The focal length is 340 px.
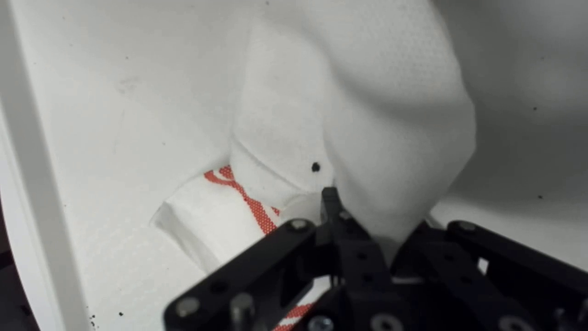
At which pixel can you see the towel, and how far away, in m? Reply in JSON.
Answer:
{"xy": [395, 120], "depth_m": 0.117}

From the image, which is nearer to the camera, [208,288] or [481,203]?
[208,288]

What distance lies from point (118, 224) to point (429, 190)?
0.870ft

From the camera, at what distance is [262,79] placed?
17.7cm

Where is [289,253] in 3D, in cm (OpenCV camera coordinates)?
(-0.2, 2.7, 10.6)

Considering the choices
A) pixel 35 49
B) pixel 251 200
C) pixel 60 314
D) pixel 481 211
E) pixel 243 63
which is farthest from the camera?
pixel 60 314

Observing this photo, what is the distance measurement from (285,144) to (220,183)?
0.060 meters

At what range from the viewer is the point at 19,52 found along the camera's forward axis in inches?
10.33

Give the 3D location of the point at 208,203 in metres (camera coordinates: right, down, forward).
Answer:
(-0.057, 0.025, 0.224)

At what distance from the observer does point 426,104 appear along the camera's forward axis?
0.370 feet

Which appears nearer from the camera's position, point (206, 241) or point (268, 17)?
point (268, 17)

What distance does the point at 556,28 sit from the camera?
0.401 feet

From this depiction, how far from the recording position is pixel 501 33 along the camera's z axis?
130mm

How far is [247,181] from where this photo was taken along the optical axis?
0.661 ft

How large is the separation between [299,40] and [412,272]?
0.369 ft

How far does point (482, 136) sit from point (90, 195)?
299 millimetres

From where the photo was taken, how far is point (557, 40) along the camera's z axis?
0.404 ft

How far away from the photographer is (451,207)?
0.530 feet
